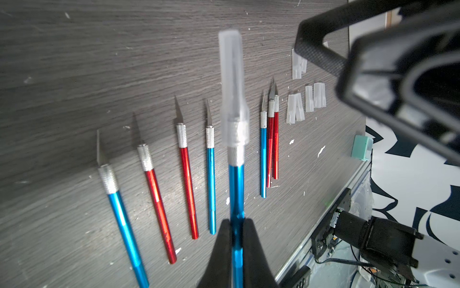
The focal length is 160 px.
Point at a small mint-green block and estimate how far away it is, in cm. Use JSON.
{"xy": [363, 142], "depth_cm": 43.5}
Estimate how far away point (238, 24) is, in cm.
16.9
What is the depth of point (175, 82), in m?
0.139
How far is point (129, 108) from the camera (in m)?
0.121
